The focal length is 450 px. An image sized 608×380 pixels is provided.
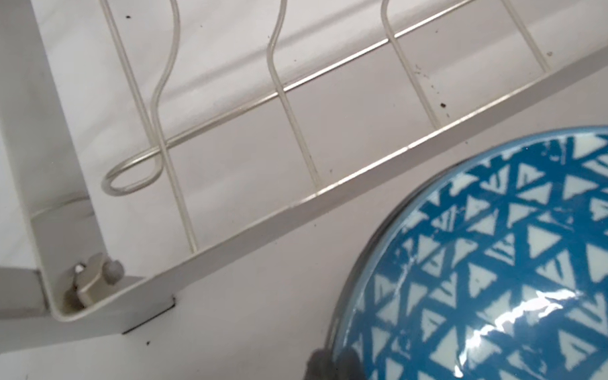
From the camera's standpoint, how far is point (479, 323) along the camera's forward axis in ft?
0.428

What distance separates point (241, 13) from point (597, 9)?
14.5 cm

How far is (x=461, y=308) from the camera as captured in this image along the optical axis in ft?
0.422

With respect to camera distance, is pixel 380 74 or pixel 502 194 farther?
pixel 380 74

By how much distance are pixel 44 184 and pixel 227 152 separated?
0.217 feet

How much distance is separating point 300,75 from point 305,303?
7.9 centimetres

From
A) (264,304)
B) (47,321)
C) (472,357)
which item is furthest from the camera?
(264,304)

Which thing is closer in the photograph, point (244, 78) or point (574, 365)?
point (574, 365)

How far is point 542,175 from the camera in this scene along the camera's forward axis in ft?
0.346

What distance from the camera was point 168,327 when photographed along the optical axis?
168mm

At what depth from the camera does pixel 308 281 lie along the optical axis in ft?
0.535

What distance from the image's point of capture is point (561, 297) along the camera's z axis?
0.419 feet

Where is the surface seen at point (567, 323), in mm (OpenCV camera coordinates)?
(74, 34, 128)

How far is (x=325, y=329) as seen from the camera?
16.0cm

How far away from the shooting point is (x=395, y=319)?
0.389ft

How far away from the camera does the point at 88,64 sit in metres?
0.190

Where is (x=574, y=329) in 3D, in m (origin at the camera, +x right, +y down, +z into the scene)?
(0.076, 0.036, 0.127)

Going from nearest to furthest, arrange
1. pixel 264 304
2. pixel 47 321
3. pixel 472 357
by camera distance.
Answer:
1. pixel 47 321
2. pixel 472 357
3. pixel 264 304

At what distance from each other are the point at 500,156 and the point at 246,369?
0.108 meters

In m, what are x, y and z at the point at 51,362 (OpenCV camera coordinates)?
(-0.086, 0.054, 0.173)

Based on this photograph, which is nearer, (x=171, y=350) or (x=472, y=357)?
(x=472, y=357)

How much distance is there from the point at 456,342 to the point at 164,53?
0.479 ft

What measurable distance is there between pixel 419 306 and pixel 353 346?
0.027 metres
